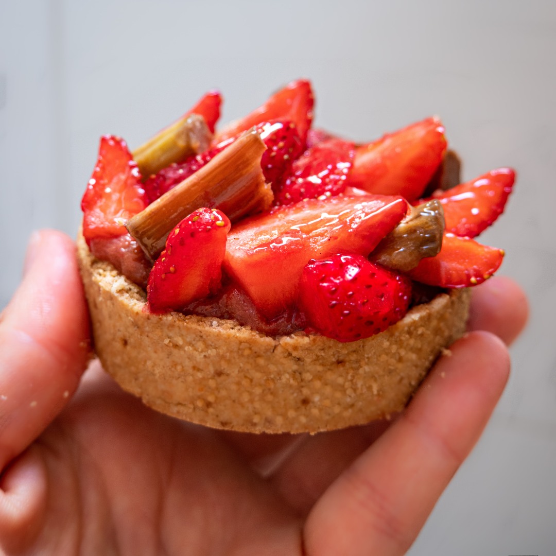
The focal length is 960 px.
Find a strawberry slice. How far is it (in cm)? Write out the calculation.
Location: (302, 241)
Endpoints: (230, 276), (402, 199)
Size in the image = √((402 − 230)² + (276 − 199)²) = 188 px
Actual size ≈ 3.6 cm
Distance from the camera = focal length × actual size ÷ size in the image = 960 × 3.6 ÷ 188 = 18.4 cm
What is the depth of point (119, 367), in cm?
20.7
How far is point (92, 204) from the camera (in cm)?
20.3
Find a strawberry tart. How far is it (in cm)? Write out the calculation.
Location: (280, 266)
Endpoints: (84, 279), (501, 249)
Size in the image = √((501 − 84)² + (279 − 249)²) = 418 px
Actual size ≈ 8.5 cm
Distance from the camera = focal length × actual size ÷ size in the image = 960 × 8.5 ÷ 418 = 19.5 cm
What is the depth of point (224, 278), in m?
0.19
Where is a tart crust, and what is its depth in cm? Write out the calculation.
Location: (261, 362)
Endpoints: (97, 345), (422, 376)
Size in the image = √((422 − 97)² + (376 − 345)²) = 326 px
Actual size ≈ 6.7 cm
Distance from the camera = focal length × actual size ÷ size in the image = 960 × 6.7 ÷ 326 = 19.7 cm
